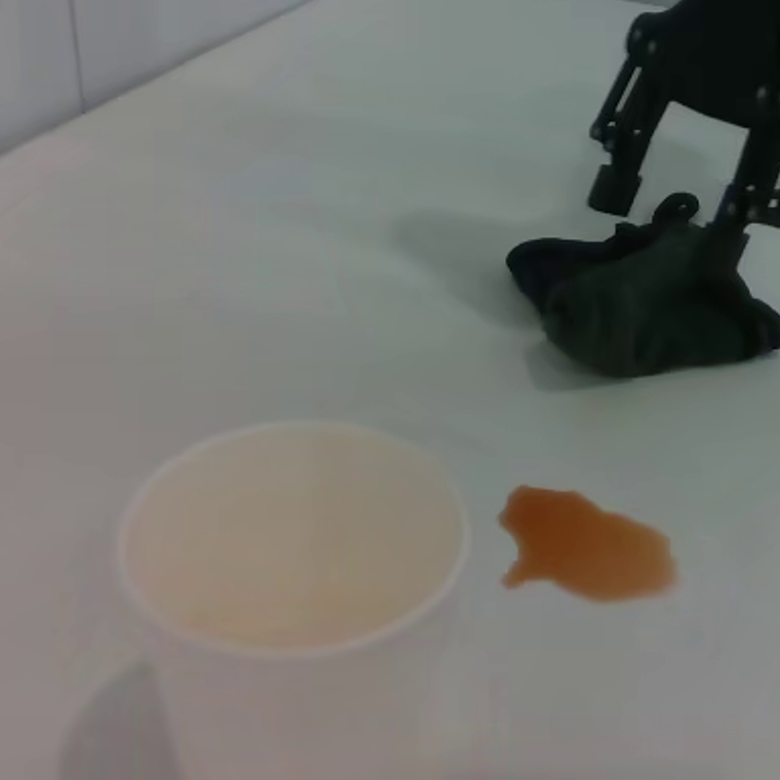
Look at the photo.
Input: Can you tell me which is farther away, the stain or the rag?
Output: The rag is deeper.
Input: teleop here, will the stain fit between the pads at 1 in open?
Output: no
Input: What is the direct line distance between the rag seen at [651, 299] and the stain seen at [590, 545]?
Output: 4.9 in
